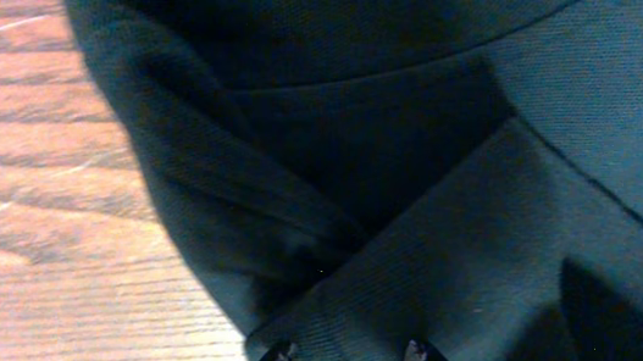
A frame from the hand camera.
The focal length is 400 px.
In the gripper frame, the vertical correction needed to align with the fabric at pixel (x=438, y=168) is 36 mm up.
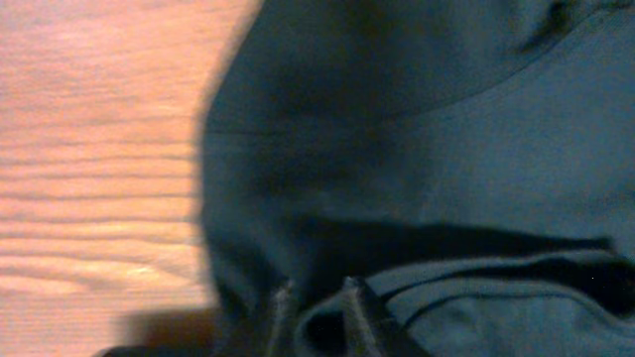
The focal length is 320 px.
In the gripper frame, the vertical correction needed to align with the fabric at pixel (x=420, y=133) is 23 mm up.
